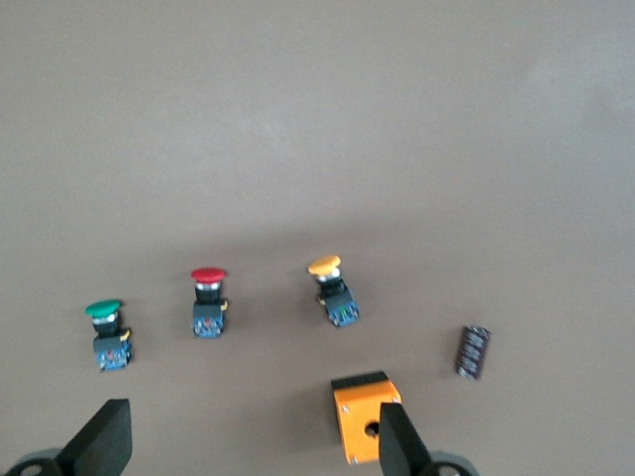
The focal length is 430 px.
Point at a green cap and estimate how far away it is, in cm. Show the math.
Position in the image: (101, 309)
Endpoints: (85, 313), (119, 305)
Apparent size = sqrt((119 - 85)^2 + (313 - 305)^2) = 35 px
Actual size ≈ 3.8 cm
Distance = focal length * actual size / apparent size = 430 * 3.8 / 35 = 46.7 cm
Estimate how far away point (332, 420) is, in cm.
55.5
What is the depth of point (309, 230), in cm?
50.7
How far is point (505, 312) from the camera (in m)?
0.543
